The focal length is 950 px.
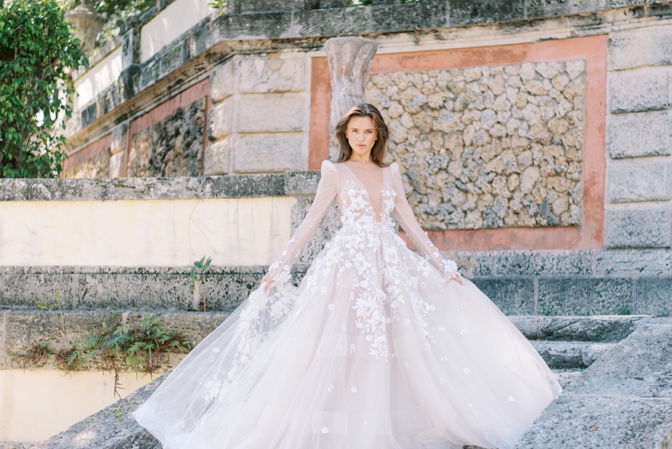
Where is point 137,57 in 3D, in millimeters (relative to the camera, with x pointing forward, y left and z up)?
(11848, 2458, 2076)

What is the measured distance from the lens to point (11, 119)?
29.5 feet

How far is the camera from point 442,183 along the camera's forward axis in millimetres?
9133

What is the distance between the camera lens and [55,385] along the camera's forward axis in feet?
20.3

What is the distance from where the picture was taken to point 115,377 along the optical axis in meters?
6.04

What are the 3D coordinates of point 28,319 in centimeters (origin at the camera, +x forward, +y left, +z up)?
(617, 198, -61)

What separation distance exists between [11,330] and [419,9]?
4994 millimetres

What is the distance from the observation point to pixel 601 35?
8659 mm

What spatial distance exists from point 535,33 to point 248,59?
2.94m

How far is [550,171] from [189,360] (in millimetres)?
5107

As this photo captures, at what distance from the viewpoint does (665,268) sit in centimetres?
816

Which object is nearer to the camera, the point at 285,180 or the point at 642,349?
the point at 642,349

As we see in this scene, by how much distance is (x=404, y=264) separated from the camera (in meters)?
4.38

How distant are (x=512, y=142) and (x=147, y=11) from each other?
524 centimetres

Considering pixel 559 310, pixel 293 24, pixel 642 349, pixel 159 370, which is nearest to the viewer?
pixel 642 349

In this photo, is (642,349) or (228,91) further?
(228,91)

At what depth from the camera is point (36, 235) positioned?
659cm

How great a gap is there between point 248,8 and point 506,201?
3.33 m

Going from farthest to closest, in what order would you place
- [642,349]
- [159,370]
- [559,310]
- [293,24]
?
[293,24] > [559,310] > [159,370] > [642,349]

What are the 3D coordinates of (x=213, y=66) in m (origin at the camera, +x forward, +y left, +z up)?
(10.20, 1.31, 1.69)

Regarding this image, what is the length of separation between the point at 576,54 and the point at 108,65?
6.77 m

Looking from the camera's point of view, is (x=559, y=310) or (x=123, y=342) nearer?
(x=123, y=342)

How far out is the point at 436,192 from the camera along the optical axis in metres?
9.13
